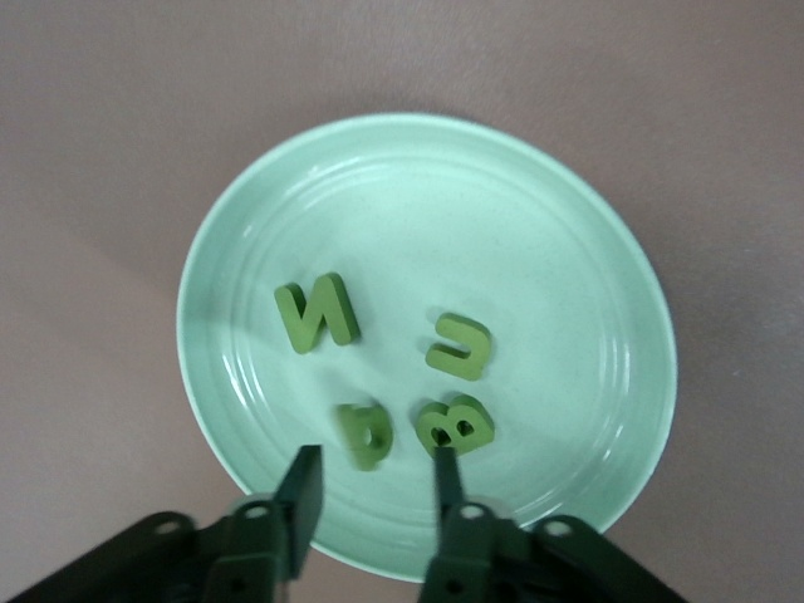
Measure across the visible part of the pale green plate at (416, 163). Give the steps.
Real size ~ 19.7 cm
Opposite edges: (191, 403), (655, 275)
Apparent size = sqrt((655 - 191)**2 + (403 - 275)**2) = 481 px
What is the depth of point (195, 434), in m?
0.26
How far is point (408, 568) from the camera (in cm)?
22.4
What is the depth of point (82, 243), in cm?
24.3
